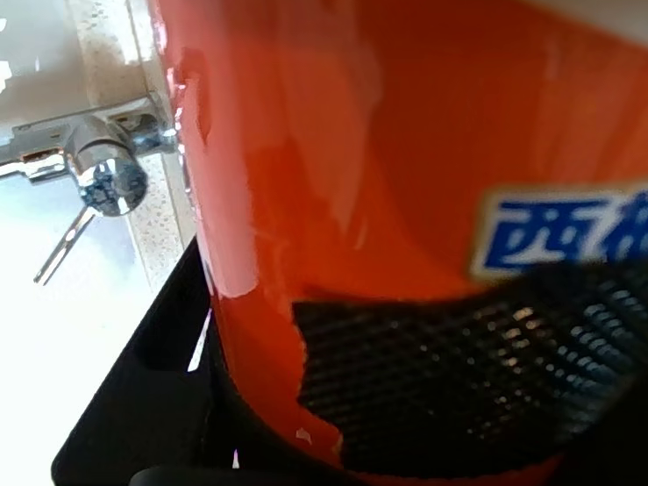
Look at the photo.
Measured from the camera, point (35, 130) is 41.0 centimeters away.
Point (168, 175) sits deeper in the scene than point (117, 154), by 13.8 centimeters.
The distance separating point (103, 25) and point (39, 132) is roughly 9.5 centimeters.
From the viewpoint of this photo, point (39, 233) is 50.9 centimeters away.
